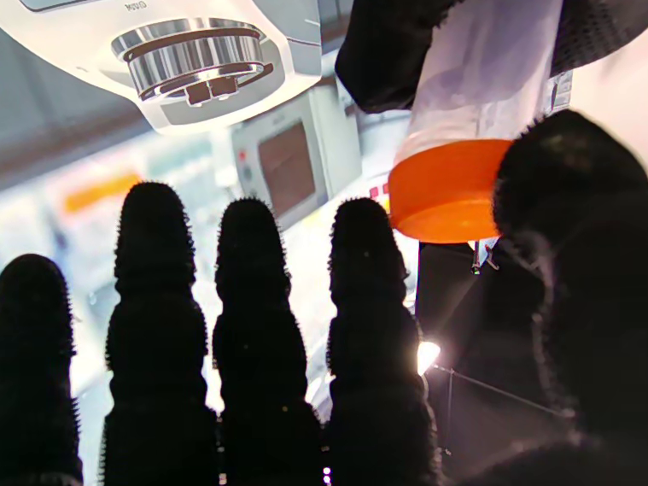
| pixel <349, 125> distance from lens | 1.156 m. |
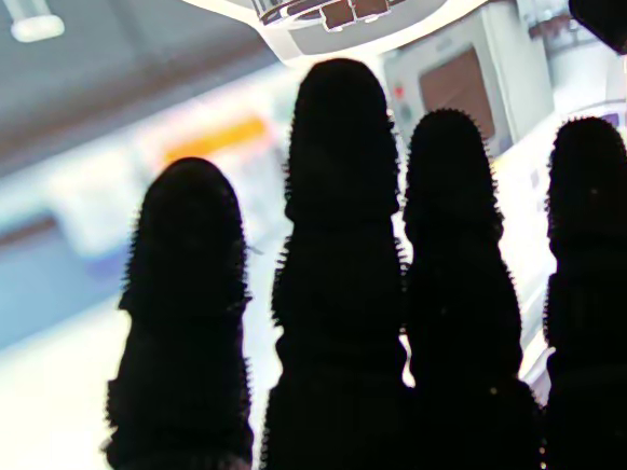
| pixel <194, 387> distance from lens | 0.100 m. |
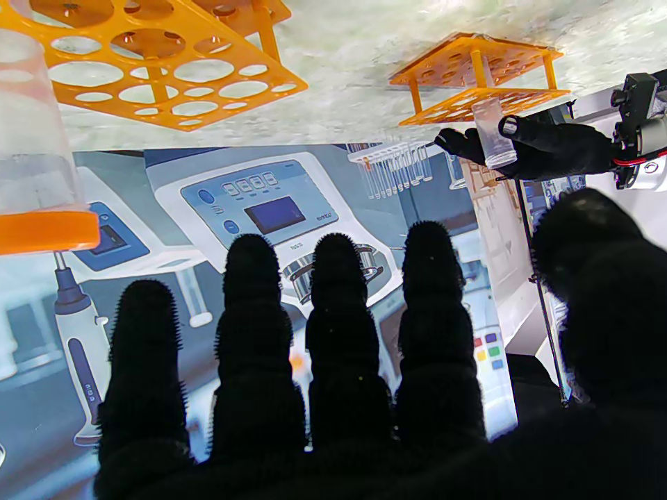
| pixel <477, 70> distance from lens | 0.363 m. |
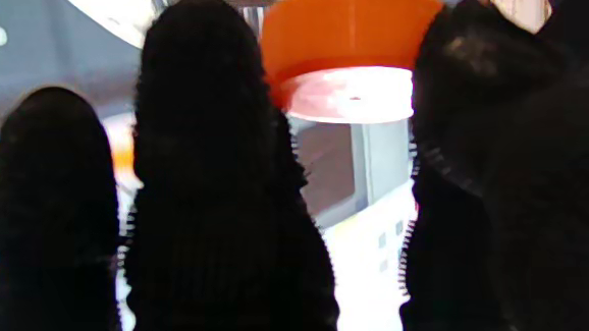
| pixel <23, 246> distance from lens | 0.092 m. |
